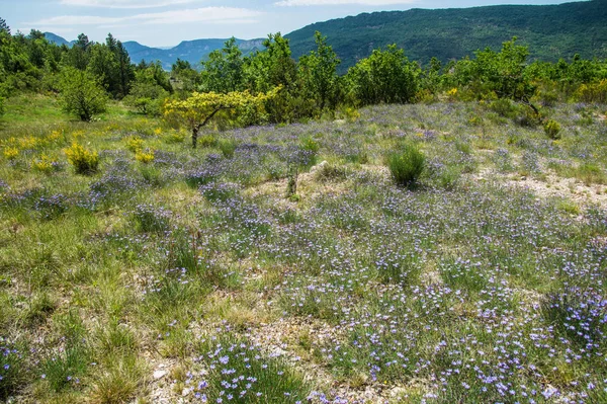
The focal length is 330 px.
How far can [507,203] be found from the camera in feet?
24.0

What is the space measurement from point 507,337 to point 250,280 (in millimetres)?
3210

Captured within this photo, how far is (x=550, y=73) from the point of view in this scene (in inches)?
1539

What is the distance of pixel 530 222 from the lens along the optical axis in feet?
20.6

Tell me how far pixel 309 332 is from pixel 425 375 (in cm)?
131

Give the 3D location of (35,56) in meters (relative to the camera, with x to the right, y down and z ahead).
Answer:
(-60.56, -32.97, 75.38)

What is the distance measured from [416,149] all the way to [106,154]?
35.4 feet

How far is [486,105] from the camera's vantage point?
20.5 meters

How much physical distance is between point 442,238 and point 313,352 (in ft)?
11.4

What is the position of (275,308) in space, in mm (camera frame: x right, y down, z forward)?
(-358, 1368, 4289)

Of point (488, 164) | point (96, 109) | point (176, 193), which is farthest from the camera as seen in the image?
point (96, 109)

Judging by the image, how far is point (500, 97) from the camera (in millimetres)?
23547

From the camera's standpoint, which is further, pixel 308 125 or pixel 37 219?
pixel 308 125

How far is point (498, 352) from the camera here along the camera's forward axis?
323 centimetres

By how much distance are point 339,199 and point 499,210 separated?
11.1 feet

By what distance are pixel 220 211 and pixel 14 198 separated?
4.65m

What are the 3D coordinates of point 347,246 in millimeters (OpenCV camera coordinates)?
(743, 751, 5621)

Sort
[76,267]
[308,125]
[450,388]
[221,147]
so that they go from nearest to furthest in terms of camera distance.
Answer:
[450,388] < [76,267] < [221,147] < [308,125]

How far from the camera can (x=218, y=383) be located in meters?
2.89

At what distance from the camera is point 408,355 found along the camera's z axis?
3297mm

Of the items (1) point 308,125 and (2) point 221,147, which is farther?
(1) point 308,125

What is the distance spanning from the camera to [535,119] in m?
16.7

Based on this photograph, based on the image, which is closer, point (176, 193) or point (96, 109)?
point (176, 193)
